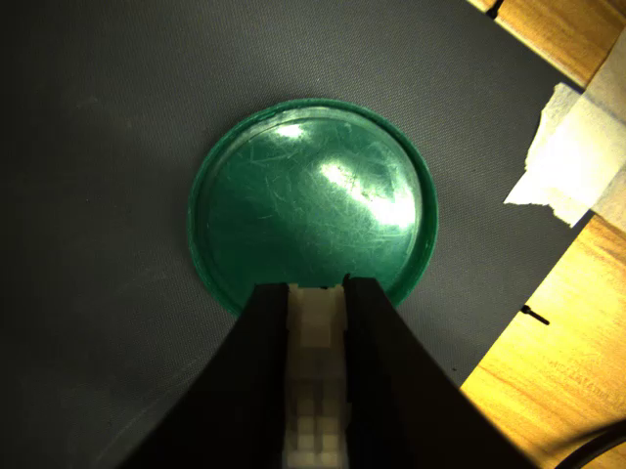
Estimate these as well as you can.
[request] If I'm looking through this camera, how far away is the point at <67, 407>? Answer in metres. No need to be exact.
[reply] 0.21m
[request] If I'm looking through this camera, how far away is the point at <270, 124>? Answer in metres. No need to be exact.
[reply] 0.18m
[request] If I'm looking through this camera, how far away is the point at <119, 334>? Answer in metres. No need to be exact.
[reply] 0.20m
